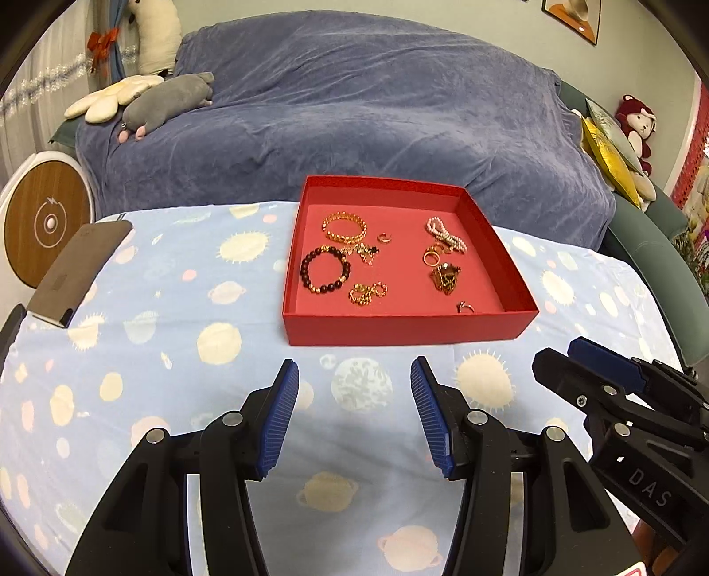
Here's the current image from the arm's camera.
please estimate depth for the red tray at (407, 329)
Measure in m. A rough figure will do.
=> 0.23 meters
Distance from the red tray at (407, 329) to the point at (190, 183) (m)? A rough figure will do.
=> 0.86 meters
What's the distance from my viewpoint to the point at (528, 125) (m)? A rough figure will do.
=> 0.88 meters
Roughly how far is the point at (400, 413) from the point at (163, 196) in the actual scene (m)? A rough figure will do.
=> 0.98 meters
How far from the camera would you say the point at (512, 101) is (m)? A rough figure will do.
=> 0.89 meters
